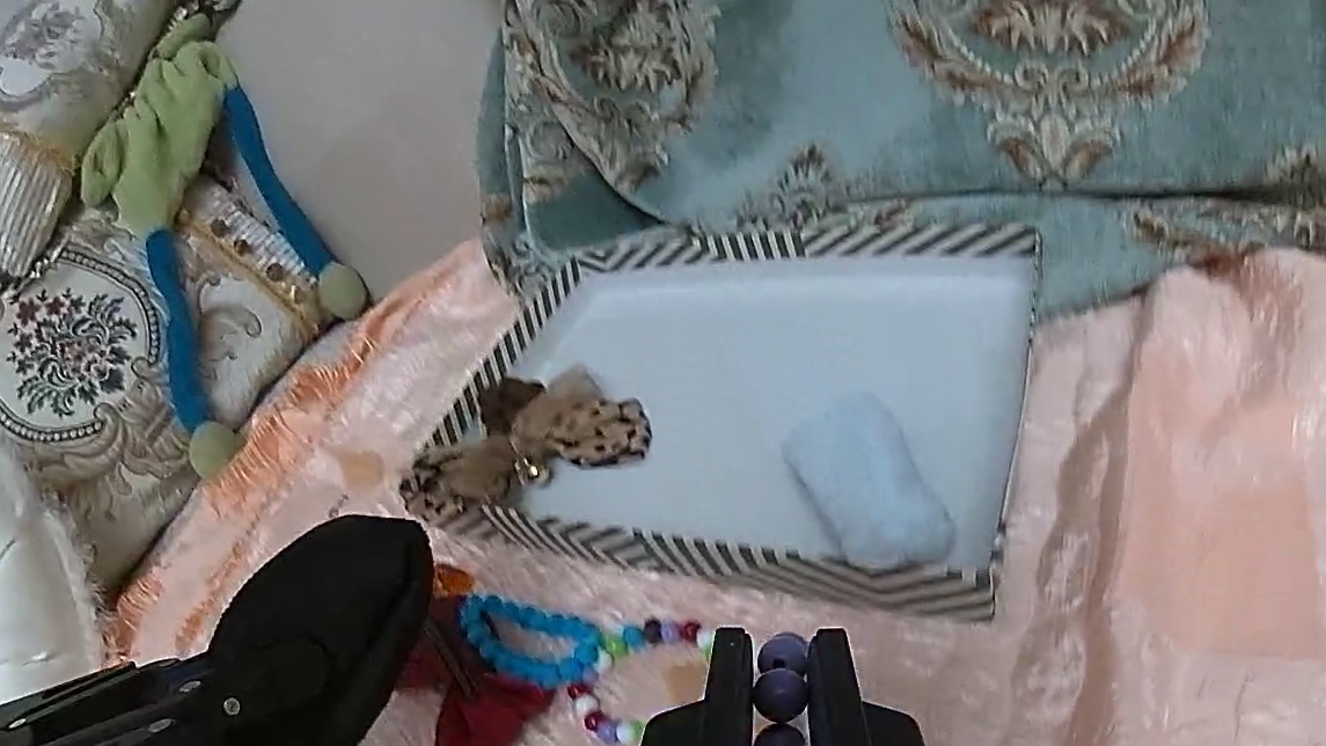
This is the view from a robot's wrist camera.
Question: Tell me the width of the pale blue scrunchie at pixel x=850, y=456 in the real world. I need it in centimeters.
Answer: 4.3

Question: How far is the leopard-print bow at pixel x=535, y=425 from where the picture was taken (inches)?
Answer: 15.1

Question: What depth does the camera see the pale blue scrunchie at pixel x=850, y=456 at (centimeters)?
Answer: 28.2

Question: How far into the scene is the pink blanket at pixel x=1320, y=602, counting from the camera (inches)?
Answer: 8.3

